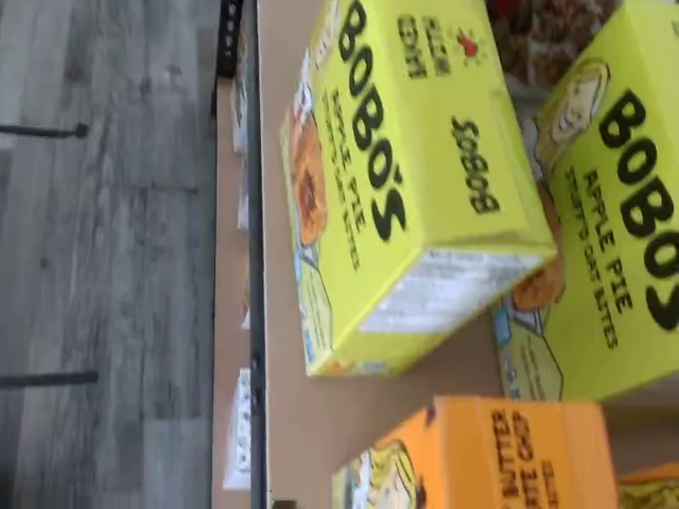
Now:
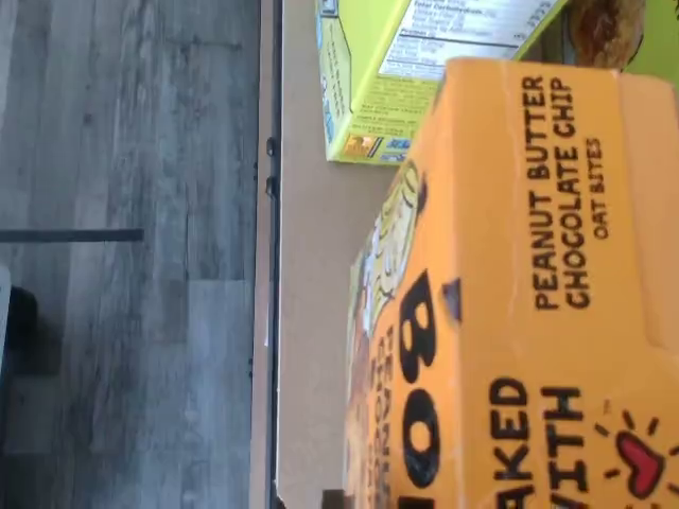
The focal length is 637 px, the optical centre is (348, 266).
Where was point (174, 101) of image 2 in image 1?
[132, 242]
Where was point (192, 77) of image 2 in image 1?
[150, 220]
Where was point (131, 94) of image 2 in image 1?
[89, 238]
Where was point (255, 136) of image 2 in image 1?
[211, 274]
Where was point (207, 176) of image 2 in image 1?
[164, 315]
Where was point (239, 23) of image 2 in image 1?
[195, 169]
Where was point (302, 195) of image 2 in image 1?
[287, 409]
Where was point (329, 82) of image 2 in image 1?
[309, 313]
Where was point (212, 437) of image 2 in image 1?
out of view
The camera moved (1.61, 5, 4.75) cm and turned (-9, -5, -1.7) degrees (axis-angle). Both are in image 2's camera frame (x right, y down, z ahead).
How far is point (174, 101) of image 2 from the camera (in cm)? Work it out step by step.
Match in image 1: (132, 242)
Lens distortion: small
Corrected for the turn = (132, 242) rotated by (9, 5, 1.7) degrees = (191, 137)
Parallax in y = 137 − 101 = 36 px
Pixels from centre = 137 − 266 = -129 px
Depth = (focal length × move down − pixels from centre × move ahead) ÷ parallax = (637 × 5 − (-129) × 4.75) ÷ 36 = (3185 − (-612.75)) ÷ 36 = 3797.75 ÷ 36 = 105.5 cm
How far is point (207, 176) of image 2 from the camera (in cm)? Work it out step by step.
Match in image 1: (164, 315)
Lens distortion: small
Corrected for the turn = (164, 315) rotated by (9, 5, 1.7) degrees = (223, 210)
Parallax in y = 210 − 176 = 34 px
Pixels from centre = 210 − 266 = -56 px
Depth = (focal length × move down − pixels from centre × move ahead) ÷ parallax = (637 × 5 − (-56) × 4.75) ÷ 34 = (3185 − (-266)) ÷ 34 = 3451 ÷ 34 = 101.5 cm
